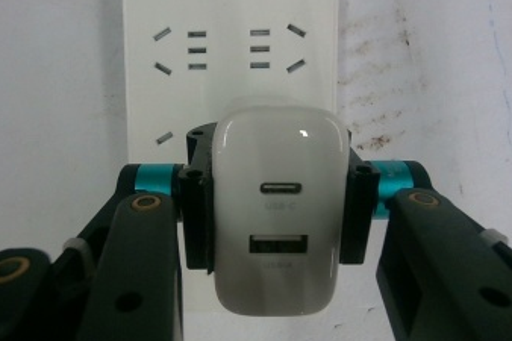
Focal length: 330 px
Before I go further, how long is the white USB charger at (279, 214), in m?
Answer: Around 0.056 m
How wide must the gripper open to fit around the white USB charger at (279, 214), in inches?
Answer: Around 1.3 in
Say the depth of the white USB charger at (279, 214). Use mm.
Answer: Around 83 mm
